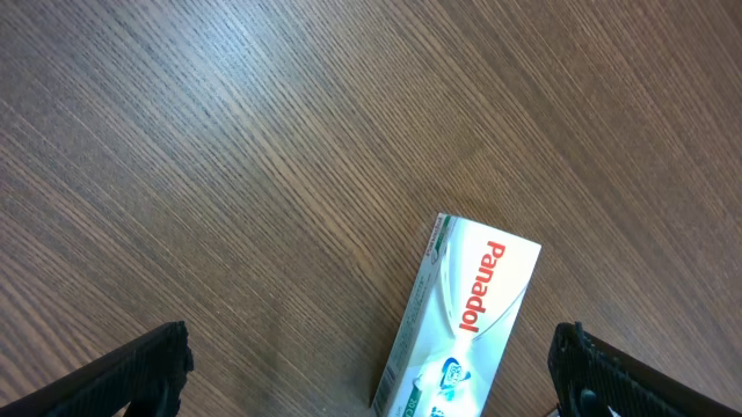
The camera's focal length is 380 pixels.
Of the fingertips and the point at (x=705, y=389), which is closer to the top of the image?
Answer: The fingertips.
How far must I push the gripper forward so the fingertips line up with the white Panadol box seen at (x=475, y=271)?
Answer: 8.6 centimeters.
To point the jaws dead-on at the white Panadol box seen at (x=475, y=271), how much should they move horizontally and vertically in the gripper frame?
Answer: Right: 5.3 centimeters, then down: 3.9 centimeters.
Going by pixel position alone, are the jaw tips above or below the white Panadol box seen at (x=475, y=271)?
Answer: Below.
